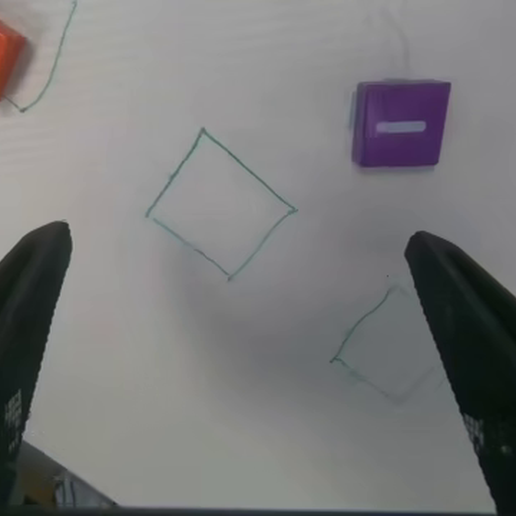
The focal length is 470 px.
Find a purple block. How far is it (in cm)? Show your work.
Position in the image: (400, 106)
Endpoints: (356, 123), (443, 123)
Span in the image = 443 - 356 = 87 px
Real span ≈ 3.0 cm
Distance = focal length · real span / span in the image = 470 · 3.0 / 87 = 16.2 cm
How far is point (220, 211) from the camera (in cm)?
20.4
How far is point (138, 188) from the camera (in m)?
0.202
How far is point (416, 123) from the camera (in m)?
0.167
